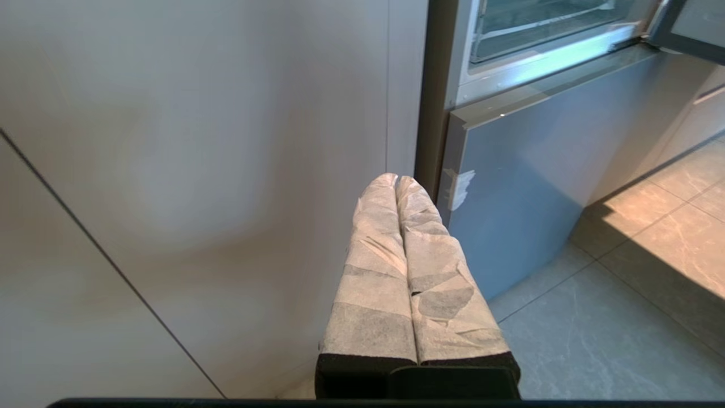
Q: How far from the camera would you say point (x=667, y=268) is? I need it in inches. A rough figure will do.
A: around 53 inches
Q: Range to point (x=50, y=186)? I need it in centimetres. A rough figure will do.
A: around 43 centimetres
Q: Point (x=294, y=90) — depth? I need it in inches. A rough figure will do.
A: around 20 inches
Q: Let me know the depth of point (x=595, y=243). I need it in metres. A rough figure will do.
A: around 1.44 metres
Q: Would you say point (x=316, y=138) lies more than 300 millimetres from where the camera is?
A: yes
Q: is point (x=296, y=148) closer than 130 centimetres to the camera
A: yes
